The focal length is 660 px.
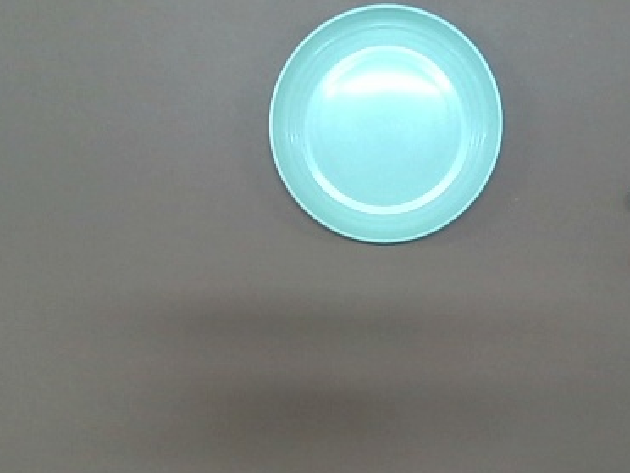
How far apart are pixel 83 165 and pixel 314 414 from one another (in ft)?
1.024

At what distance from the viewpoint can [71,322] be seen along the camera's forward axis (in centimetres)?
62.2

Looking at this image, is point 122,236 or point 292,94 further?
point 122,236

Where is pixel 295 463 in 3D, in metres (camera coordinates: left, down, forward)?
(0.019, 0.221, 0.629)

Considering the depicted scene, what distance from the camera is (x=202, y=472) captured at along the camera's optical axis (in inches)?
24.99

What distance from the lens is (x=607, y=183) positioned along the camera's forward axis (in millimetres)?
579

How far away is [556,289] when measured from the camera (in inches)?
23.37

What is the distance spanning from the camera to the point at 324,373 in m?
0.615

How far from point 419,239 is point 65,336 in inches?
13.52

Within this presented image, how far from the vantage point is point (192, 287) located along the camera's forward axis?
24.04 inches

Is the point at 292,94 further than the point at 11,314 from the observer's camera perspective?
No

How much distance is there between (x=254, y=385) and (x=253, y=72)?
11.29 inches

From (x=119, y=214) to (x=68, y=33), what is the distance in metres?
0.161

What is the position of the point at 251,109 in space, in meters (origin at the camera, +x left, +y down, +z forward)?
(0.055, -0.111, 0.587)

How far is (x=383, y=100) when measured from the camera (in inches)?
22.52

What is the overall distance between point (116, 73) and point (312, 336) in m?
0.292

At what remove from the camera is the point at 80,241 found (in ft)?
2.003

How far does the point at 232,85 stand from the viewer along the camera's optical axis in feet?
1.921

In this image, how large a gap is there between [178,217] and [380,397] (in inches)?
9.89

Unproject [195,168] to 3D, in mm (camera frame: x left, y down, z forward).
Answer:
(106, -60, 596)

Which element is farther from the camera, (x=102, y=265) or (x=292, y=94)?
(x=102, y=265)
